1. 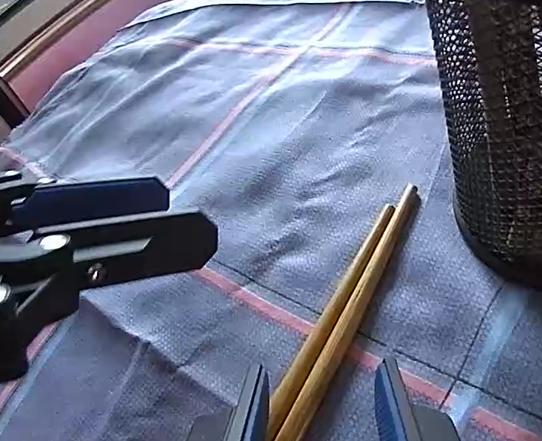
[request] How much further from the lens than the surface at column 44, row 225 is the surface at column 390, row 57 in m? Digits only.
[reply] 0.080
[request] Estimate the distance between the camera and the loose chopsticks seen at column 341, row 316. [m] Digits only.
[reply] 0.141
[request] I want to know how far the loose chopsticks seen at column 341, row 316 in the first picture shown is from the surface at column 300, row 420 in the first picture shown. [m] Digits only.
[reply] 0.035
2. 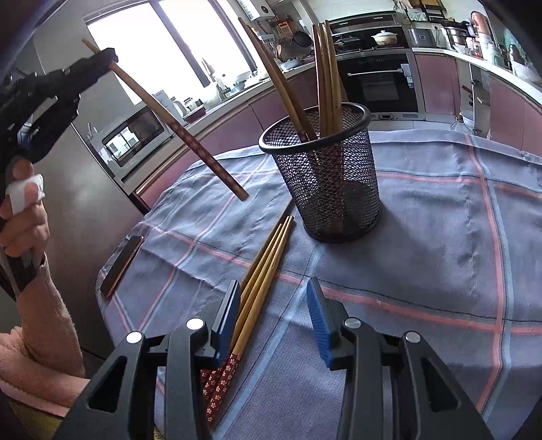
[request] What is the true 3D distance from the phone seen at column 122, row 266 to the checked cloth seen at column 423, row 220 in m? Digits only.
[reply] 0.475
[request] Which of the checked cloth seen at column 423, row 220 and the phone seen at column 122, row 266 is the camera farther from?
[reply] phone
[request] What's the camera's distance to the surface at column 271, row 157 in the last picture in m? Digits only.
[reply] 0.351
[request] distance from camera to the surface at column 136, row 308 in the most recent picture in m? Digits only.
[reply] 0.240
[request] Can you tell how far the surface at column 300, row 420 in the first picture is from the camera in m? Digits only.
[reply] 0.124
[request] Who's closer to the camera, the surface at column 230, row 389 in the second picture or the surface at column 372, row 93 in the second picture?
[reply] surface at column 230, row 389 in the second picture
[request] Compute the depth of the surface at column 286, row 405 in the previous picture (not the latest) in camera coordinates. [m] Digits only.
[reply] 0.128
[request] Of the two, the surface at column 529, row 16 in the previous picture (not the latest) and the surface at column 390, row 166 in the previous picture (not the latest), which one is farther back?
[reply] surface at column 390, row 166 in the previous picture (not the latest)
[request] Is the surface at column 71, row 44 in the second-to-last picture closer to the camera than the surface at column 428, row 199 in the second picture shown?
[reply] no
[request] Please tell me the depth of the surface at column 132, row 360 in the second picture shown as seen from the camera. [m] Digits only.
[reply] 0.052
